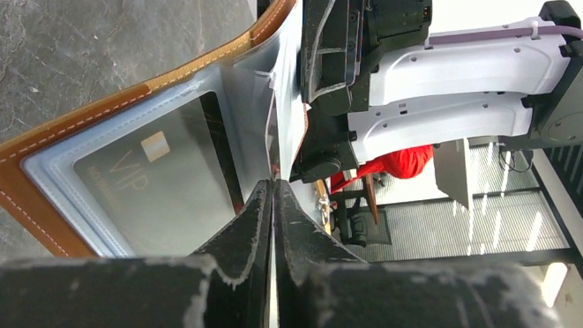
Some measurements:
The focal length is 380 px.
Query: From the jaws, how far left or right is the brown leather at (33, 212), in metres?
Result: left by 0.069
